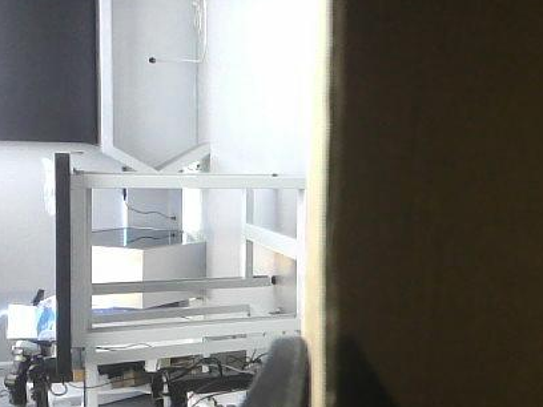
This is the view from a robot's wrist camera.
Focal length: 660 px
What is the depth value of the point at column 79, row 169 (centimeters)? 248.3 cm
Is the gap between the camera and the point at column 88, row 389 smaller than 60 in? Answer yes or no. no
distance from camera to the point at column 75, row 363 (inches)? 99.4 in
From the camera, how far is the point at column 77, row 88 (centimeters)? 500.1 cm
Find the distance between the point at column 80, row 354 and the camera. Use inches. 100.4 in
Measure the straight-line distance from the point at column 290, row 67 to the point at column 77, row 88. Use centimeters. 225.0 cm
